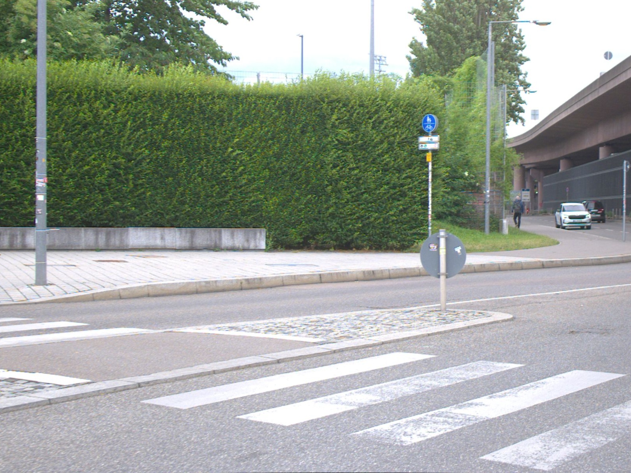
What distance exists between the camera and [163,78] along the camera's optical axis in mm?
29819

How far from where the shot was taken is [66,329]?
1514 cm

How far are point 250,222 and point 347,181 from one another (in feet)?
8.10

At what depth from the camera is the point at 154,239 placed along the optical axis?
96.3 ft

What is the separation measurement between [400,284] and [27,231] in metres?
9.28

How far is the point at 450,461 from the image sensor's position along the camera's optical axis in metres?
7.88

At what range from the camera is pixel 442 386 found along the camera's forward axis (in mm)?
10998

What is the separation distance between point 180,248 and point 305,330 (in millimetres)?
15052

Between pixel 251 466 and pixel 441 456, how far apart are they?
117 cm

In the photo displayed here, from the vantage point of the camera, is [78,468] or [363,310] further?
[363,310]

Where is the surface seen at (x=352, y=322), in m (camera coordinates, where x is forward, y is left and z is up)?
(15.85, -0.44, -1.00)

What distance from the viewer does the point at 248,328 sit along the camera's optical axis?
1497cm

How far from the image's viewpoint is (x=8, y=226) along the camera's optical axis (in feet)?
93.2

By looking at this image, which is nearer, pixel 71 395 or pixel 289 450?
pixel 289 450

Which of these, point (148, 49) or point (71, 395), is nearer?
point (71, 395)

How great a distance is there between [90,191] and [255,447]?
21325 millimetres

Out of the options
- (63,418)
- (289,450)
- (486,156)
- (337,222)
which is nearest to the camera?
(289,450)

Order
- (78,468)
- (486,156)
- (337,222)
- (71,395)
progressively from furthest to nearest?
(486,156), (337,222), (71,395), (78,468)

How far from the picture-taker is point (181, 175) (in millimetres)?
29756

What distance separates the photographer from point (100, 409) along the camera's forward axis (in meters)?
9.75

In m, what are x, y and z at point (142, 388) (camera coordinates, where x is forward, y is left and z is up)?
(10.59, 1.36, -1.18)

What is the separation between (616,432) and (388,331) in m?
6.07

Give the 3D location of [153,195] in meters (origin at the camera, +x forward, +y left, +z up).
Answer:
(29.55, 3.53, 0.89)
